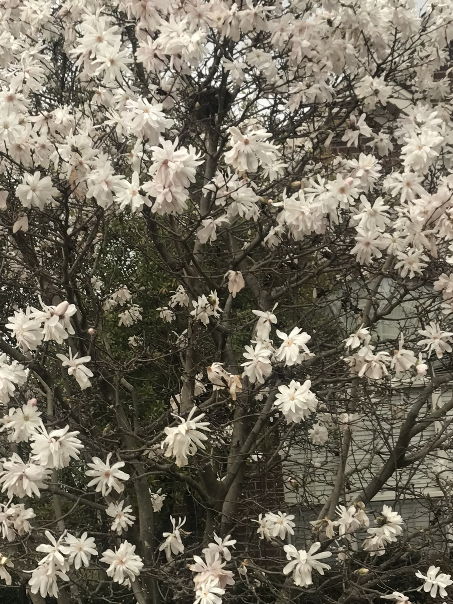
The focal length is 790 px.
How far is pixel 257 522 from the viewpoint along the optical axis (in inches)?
147

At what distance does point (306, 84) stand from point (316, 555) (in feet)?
7.31

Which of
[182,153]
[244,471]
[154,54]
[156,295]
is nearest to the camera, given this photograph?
[182,153]

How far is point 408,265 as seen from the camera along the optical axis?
3311 mm

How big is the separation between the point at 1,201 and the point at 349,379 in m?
1.66

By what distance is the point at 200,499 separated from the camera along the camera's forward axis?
4.31m

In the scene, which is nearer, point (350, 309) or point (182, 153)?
point (182, 153)

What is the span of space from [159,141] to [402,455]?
6.43 ft

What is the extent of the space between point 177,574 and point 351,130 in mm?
2346

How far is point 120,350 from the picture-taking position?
22.8 feet

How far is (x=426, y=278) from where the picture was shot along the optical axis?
3778mm

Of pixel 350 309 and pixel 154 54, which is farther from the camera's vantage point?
pixel 350 309

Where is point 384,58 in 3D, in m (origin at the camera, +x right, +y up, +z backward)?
(0.83, 1.28, -4.26)

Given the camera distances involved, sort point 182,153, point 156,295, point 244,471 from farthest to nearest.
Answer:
point 156,295 > point 244,471 > point 182,153

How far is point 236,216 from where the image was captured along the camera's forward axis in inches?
151

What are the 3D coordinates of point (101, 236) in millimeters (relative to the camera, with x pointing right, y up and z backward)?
(-666, 347, -4217)

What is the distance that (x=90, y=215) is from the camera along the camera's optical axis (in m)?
3.57

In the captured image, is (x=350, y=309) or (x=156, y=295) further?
(x=156, y=295)

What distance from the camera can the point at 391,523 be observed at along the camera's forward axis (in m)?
3.46

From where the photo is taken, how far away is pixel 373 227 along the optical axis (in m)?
3.20

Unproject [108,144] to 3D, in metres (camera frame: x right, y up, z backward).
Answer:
(-0.57, 0.77, -3.88)

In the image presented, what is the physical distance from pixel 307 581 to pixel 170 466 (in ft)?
3.16

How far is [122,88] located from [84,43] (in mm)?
230
